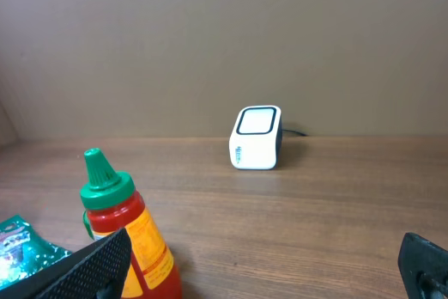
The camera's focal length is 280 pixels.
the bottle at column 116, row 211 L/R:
left
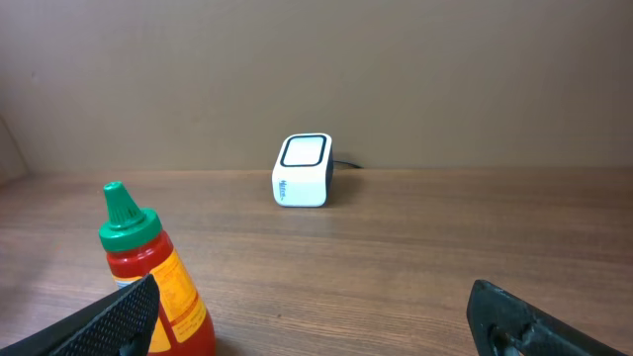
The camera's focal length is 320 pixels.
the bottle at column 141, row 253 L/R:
left
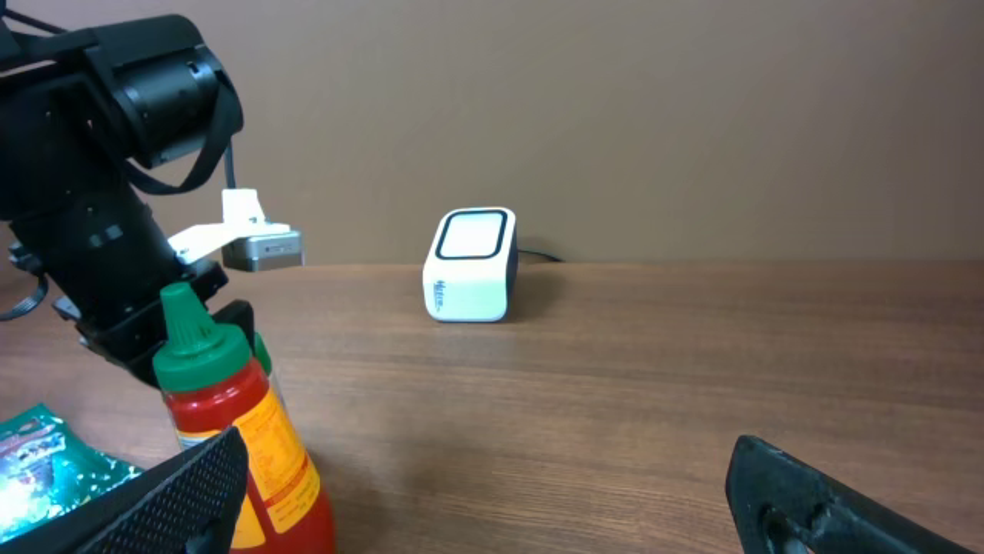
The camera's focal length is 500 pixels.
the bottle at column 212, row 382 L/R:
left
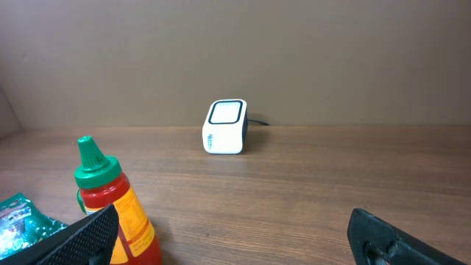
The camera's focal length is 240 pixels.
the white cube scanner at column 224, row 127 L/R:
left
